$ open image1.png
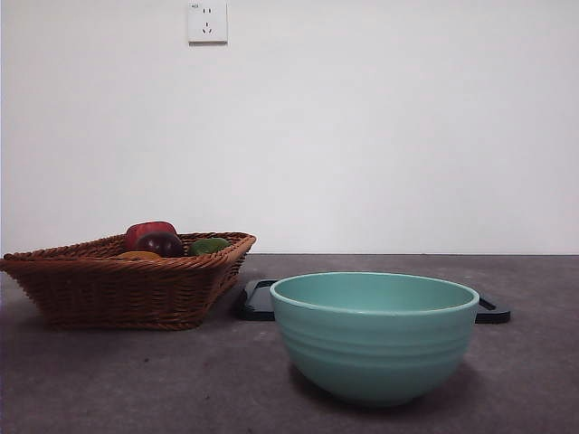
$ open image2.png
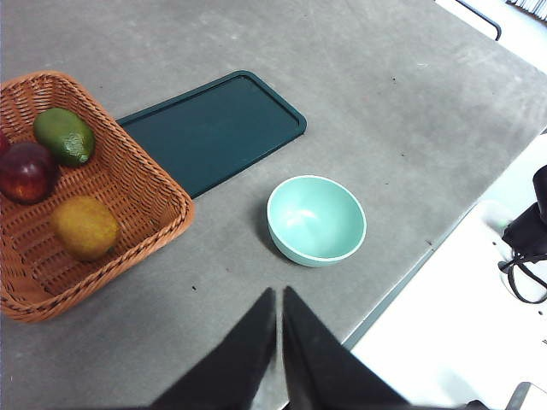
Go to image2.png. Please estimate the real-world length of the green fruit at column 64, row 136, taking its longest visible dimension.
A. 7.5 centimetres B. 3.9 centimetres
A
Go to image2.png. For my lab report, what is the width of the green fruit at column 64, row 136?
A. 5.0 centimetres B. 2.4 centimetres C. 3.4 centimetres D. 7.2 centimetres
A
